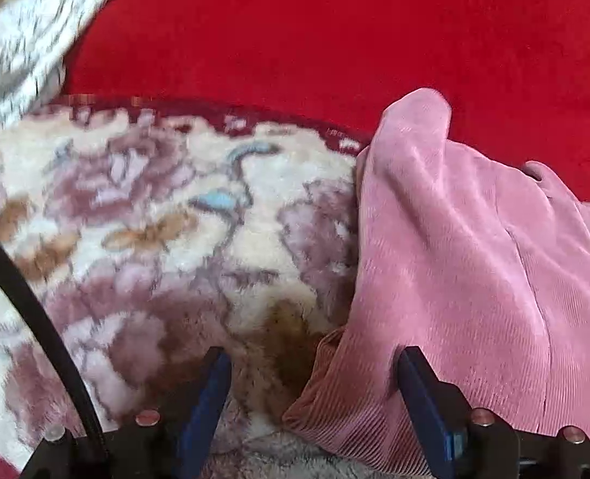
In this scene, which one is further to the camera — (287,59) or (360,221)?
(287,59)

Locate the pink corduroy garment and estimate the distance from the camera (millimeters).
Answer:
[503,305], 115 millimeters

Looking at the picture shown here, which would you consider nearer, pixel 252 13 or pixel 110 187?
pixel 110 187

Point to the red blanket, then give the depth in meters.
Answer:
(368, 12), 0.336 meters

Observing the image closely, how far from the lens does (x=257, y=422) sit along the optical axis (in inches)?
4.78

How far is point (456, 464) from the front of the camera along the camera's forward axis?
0.189 feet

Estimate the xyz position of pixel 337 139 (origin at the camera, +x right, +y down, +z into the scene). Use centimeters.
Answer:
(3.8, -9.1, 29.3)

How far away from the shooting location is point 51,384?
0.385 feet

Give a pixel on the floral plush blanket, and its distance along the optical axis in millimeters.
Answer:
[150,240], 186 millimeters

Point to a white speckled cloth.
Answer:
(14, 55)

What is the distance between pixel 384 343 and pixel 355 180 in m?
0.16

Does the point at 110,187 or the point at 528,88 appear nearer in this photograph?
the point at 110,187

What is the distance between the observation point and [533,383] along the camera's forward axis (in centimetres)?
9.4

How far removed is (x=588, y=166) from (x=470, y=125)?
0.19m

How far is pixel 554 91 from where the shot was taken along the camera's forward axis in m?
0.31

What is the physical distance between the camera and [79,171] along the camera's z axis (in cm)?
24.1

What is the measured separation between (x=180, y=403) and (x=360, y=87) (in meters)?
0.36

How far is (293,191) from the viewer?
22.4 centimetres

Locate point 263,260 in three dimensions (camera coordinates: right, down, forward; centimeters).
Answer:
(-1.7, 1.1, 17.8)

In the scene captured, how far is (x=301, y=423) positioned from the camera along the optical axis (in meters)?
0.12

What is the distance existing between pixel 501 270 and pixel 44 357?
224 mm
